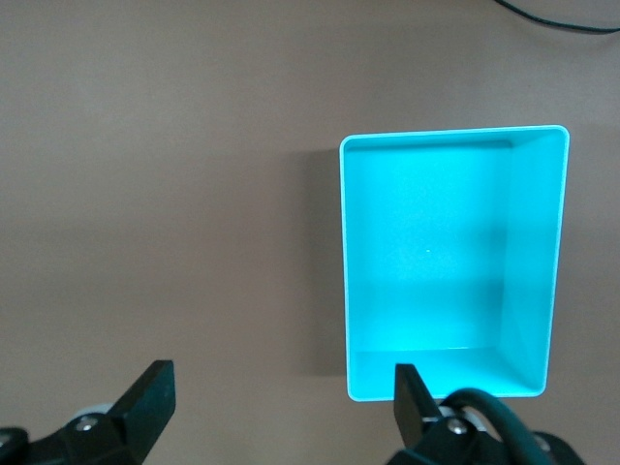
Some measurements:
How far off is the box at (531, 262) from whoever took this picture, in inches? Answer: 18.4in
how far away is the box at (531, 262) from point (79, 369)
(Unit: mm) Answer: 668mm
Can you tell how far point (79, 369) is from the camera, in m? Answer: 0.576m
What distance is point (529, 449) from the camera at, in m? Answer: 0.092m
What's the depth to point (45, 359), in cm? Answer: 57.5cm
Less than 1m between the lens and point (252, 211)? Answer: yes
